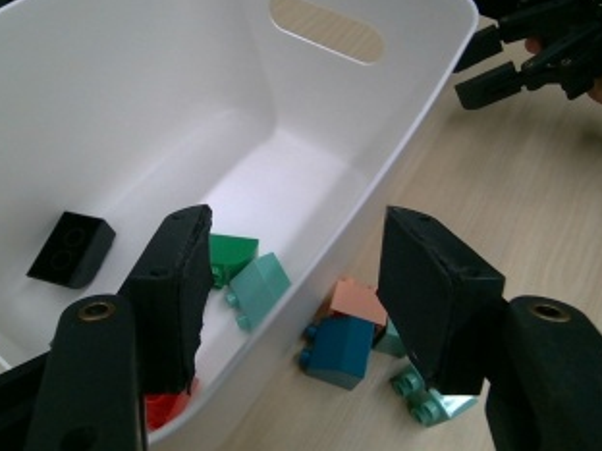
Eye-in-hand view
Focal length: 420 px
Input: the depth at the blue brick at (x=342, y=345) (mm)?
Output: 227 mm
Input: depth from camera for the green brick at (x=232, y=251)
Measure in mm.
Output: 257 mm
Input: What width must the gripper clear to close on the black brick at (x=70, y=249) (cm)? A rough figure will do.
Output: 4 cm
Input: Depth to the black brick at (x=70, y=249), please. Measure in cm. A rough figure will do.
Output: 26 cm
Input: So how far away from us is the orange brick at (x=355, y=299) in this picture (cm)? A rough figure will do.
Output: 24 cm
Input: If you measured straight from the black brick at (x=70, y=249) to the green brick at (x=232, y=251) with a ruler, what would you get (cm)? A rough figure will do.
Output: 10 cm
